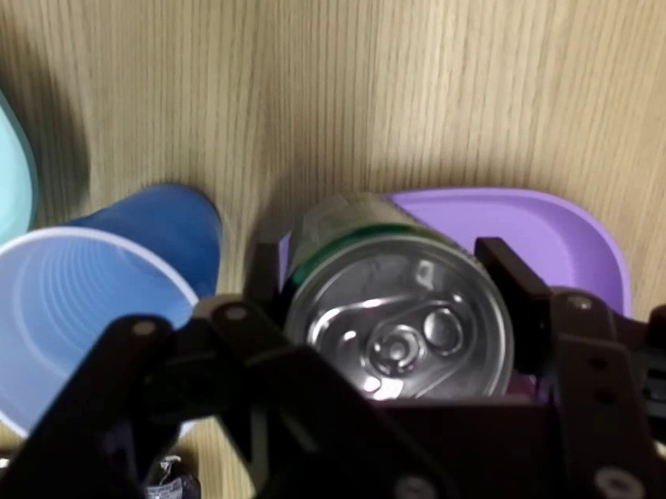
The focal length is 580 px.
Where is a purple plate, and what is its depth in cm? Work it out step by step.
Pixel: (526, 227)
Edges: (427, 189), (627, 271)
Size in the image = √((627 − 427)² + (271 − 189)²) = 216 px
Real size ≈ 9.9 cm
Distance from the camera = focal length × real size / size in the image = 580 × 9.9 / 216 = 26.6 cm
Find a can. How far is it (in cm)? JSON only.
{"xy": [400, 318], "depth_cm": 14.4}
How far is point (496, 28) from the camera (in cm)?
26.7
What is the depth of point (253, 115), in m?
0.29
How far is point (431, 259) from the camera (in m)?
0.14
